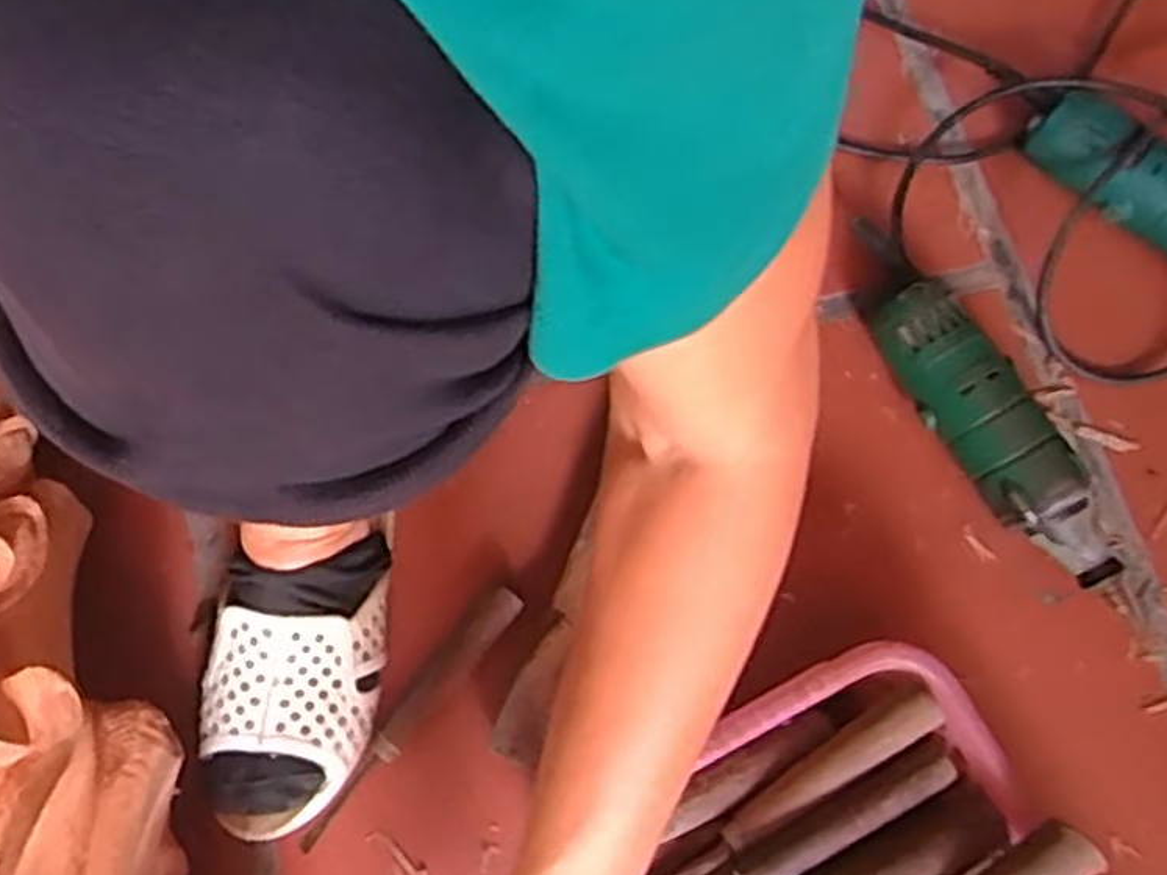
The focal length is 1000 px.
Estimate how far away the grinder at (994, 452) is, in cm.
57.2
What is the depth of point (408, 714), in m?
0.529
